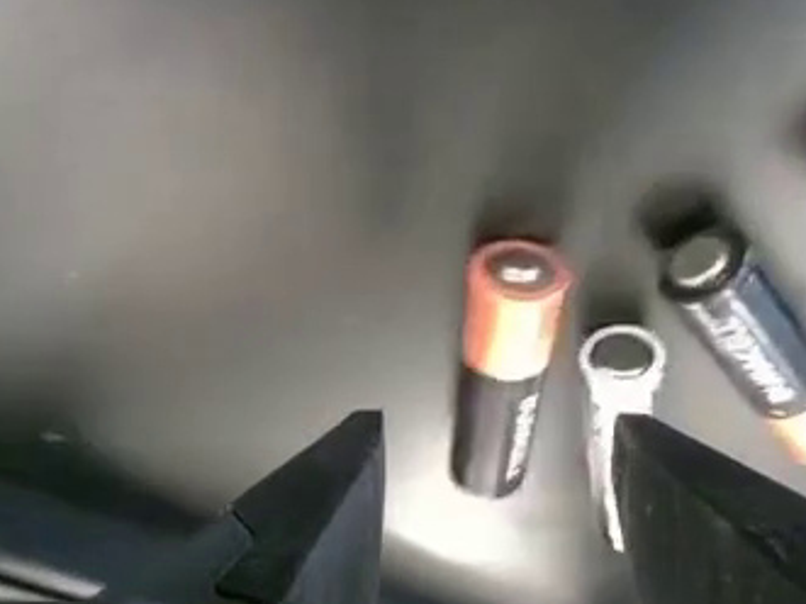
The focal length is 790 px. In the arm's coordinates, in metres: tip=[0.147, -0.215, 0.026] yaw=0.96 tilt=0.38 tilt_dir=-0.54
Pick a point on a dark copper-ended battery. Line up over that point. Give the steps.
Dark copper-ended battery: at (497, 368)
Spot straight below the gripper: (487, 347)
Gap right in the picture ~ 0.001 m
Gap up in the picture ~ -0.005 m
Picture right, in the arm's axes = (cos(yaw), sin(yaw)) = (cos(0.96), sin(0.96)) = (0.574, 0.819)
Picture up, in the arm's axes = (-sin(yaw), cos(yaw)) = (-0.819, 0.574)
Move = gap right * picture right + gap up * picture up = 0.001 * (0.574, 0.819) + (-0.005) * (-0.819, 0.574) = (0.005, -0.002) m
New position = tip + move = (0.147, -0.215) + (0.005, -0.002) = (0.152, -0.217) m
Distance to move = sqrt(0.005**2 + (-0.002)**2) = 0.005 m
Lined up before the move (within 0.02 m)? 0.005 < 0.02, so yes
